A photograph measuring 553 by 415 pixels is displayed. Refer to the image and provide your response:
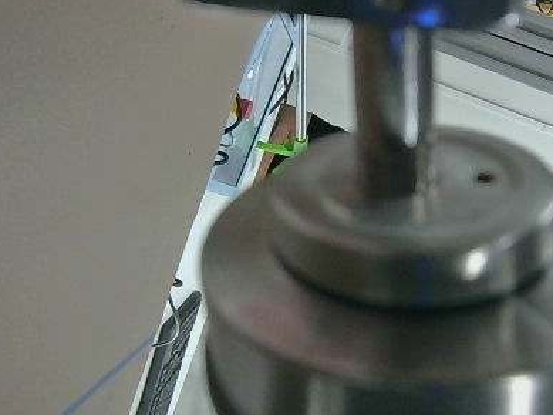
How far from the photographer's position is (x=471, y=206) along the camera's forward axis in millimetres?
133

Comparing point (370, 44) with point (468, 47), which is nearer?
point (370, 44)

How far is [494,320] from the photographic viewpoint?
0.121 m

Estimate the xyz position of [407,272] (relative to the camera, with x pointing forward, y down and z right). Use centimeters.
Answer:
(12.1, 1.2, 2.4)

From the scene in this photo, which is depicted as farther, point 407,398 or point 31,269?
point 31,269

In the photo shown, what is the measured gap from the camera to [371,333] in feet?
0.393

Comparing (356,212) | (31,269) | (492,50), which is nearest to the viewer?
(356,212)

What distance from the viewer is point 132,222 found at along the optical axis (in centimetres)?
52.0

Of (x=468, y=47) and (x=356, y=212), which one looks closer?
(x=356, y=212)

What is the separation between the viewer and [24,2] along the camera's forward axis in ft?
0.950

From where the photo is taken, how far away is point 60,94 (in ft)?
1.142

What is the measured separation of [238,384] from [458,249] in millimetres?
50

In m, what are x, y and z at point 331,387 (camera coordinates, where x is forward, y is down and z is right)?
(0.116, 0.031, 0.010)

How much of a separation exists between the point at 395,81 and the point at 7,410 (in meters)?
0.405

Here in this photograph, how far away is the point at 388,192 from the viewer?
0.445ft

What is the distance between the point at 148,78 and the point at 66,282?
14.4 cm

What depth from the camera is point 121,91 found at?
410 mm

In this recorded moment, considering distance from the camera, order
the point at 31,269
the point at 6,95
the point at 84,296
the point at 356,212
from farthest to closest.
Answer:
the point at 84,296
the point at 31,269
the point at 6,95
the point at 356,212

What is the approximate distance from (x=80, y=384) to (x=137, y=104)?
250mm

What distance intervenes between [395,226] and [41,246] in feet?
1.032

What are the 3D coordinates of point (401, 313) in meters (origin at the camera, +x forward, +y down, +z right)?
(0.123, 0.020, 0.023)

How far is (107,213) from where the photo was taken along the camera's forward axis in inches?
18.36

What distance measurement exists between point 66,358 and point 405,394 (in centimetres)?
43.8
